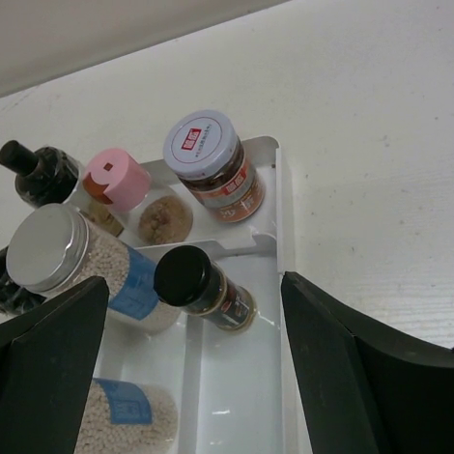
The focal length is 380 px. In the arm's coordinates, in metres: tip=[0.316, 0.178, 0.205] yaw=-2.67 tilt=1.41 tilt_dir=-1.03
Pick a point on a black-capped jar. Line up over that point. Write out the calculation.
Black-capped jar: pixel (190, 283)
Where the gripper would land: (297, 364)
Gap right in the picture ≈ -0.038 m
Gap up in the picture ≈ 0.034 m
Picture right, in the arm's axes = (cos(yaw), sin(yaw)) = (cos(-2.67), sin(-2.67)) = (-0.891, -0.454)
Picture up, in the arm's axes = (-sin(yaw), cos(yaw)) = (0.454, -0.891)
Move = gap right × picture right + gap up × picture up = -0.038 × (-0.891, -0.454) + 0.034 × (0.454, -0.891) = (0.049, -0.013) m
New position = tip + move = (0.316, 0.178) + (0.049, -0.013) = (0.365, 0.165) m
Distance to move = √(0.049² + (-0.013)²) = 0.051 m
Already lined up (within 0.02 m)? 0.051 ≥ 0.02, so no
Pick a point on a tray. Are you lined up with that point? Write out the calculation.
Tray: pixel (231, 384)
Where the gripper would land: (297, 364)
Gap right in the picture ≈ -0.055 m
Gap up in the picture ≈ -0.011 m
Picture right, in the arm's axes = (cos(yaw), sin(yaw)) = (cos(-2.67), sin(-2.67)) = (-0.891, -0.454)
Picture up, in the arm's axes = (-sin(yaw), cos(yaw)) = (0.454, -0.891)
Move = gap right × picture right + gap up × picture up = -0.055 × (-0.891, -0.454) + (-0.011) × (0.454, -0.891) = (0.044, 0.035) m
New position = tip + move = (0.316, 0.178) + (0.044, 0.035) = (0.360, 0.213) m
Distance to move = √(0.044² + 0.035²) = 0.056 m
Lined up (within 0.02 m)? 0.056 ≥ 0.02, so no
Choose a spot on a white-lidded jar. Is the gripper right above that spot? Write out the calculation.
White-lidded jar: pixel (57, 249)
Where the gripper would land: (297, 364)
Gap right in the picture ≈ -0.106 m
Gap up in the picture ≈ 0.050 m
Picture right, in the arm's axes = (cos(yaw), sin(yaw)) = (cos(-2.67), sin(-2.67)) = (-0.891, -0.454)
Picture up, in the arm's axes = (-sin(yaw), cos(yaw)) = (0.454, -0.891)
Move = gap right × picture right + gap up × picture up = -0.106 × (-0.891, -0.454) + 0.050 × (0.454, -0.891) = (0.117, 0.004) m
New position = tip + move = (0.316, 0.178) + (0.117, 0.004) = (0.433, 0.182) m
Distance to move = √(0.117² + 0.004²) = 0.117 m
Lined up (within 0.02 m)? 0.117 ≥ 0.02, so no
